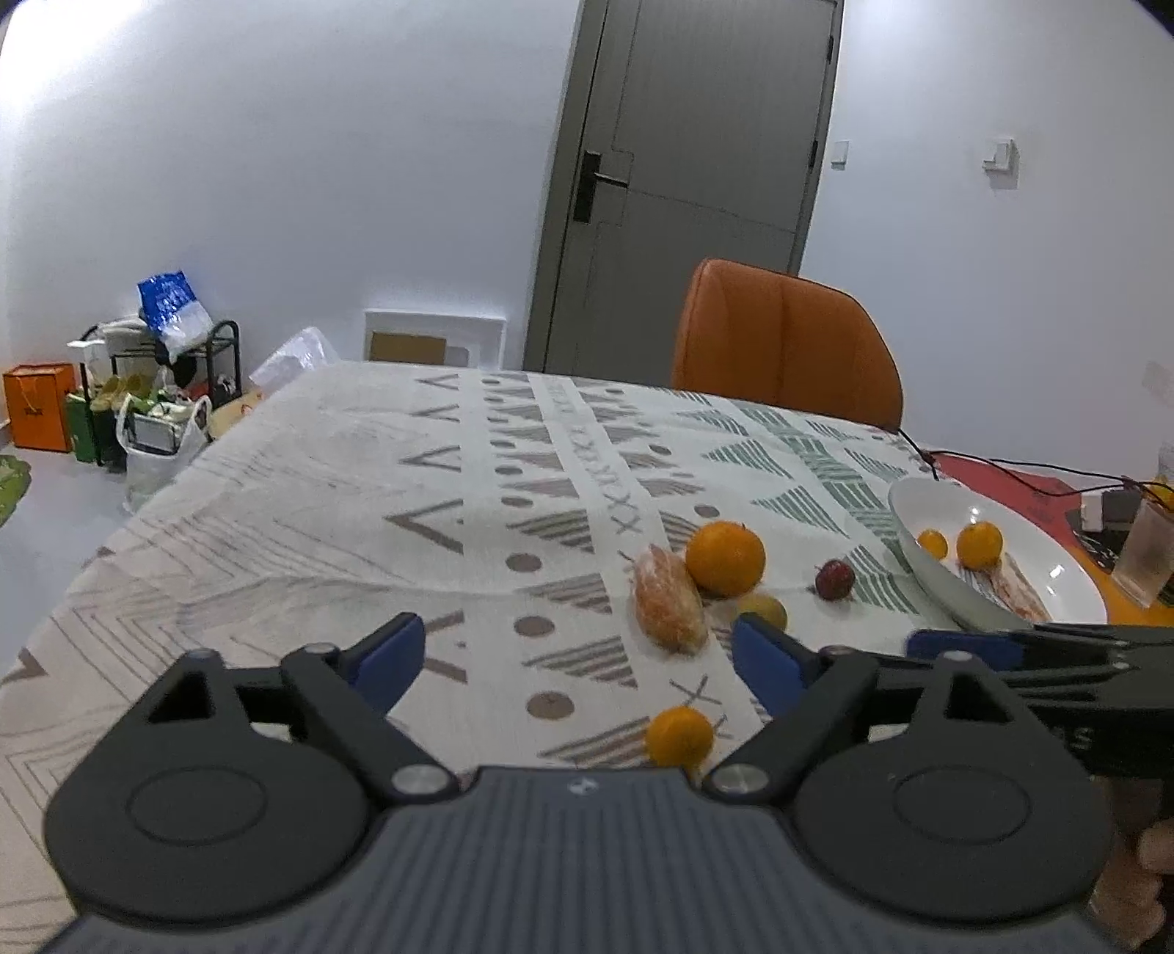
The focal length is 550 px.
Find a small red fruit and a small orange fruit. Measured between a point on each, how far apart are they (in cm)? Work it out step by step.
Small red fruit: at (837, 577), depth ≈ 28.1 cm
Small orange fruit: at (723, 555), depth ≈ 26.5 cm
Difference across the image ≈ 7.5 cm
Depth difference = 28.1 - 26.5 = 1.6 cm
Straight-line distance = √(difference across the image² + depth difference²) = √(7.5² + 1.6²) = 7.7 cm
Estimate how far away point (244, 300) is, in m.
1.472
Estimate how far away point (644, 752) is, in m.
0.184
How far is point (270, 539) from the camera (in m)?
0.247
